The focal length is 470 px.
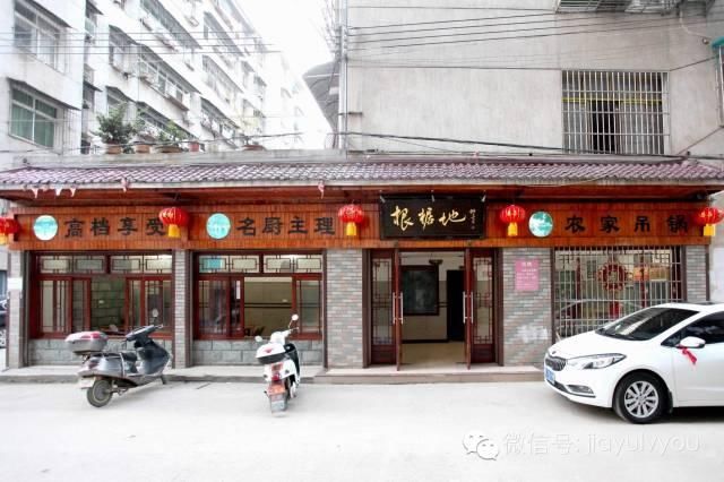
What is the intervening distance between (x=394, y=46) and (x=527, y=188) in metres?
4.23

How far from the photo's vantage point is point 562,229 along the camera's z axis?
877 centimetres

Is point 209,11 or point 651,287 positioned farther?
point 209,11

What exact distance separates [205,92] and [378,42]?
2189 cm

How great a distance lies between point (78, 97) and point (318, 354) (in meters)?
16.5

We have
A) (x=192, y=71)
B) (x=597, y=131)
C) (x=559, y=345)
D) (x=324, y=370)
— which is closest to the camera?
(x=559, y=345)

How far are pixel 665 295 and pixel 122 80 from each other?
73.9 ft

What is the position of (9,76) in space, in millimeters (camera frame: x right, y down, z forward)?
(-11894, -5555, 15867)

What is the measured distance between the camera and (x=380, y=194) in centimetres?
859

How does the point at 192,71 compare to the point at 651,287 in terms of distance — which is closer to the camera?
the point at 651,287

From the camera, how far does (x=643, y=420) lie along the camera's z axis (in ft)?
18.4

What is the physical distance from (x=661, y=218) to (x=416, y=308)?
18.3 ft

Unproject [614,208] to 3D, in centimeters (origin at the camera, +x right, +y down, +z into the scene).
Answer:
(474, -60, 881)

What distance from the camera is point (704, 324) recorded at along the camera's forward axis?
597 cm

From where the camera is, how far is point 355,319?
8.72 meters

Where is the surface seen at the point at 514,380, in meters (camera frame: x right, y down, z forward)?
(2.61, 2.40, 8.07)

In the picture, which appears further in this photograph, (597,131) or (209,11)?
(209,11)

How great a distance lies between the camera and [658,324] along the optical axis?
6.39 metres

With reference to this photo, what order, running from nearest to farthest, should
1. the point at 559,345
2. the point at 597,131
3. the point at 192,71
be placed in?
the point at 559,345 < the point at 597,131 < the point at 192,71

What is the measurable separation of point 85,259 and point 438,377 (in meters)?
7.24

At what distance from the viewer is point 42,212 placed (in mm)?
9102

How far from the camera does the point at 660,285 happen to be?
9.07 m

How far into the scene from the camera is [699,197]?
8820 mm
